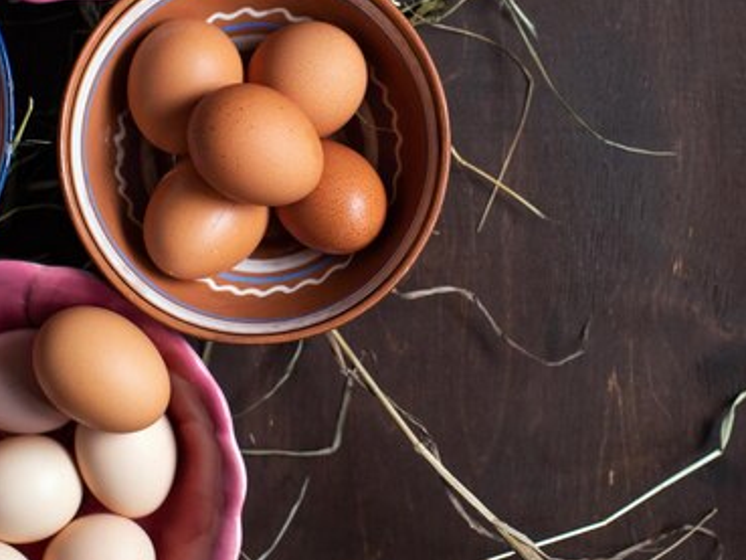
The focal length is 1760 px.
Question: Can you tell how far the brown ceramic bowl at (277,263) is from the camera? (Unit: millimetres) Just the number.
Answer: 740

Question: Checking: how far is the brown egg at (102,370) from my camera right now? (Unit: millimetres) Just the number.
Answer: 678

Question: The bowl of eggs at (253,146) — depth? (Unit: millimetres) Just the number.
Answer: 672

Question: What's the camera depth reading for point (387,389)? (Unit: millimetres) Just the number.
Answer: 769

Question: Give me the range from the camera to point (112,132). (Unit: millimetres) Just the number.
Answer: 731

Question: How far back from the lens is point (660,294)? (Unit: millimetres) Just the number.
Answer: 777

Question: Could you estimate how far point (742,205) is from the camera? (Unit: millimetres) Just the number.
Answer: 780

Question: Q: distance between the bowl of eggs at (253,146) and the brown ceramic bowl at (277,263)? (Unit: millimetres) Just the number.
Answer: 84

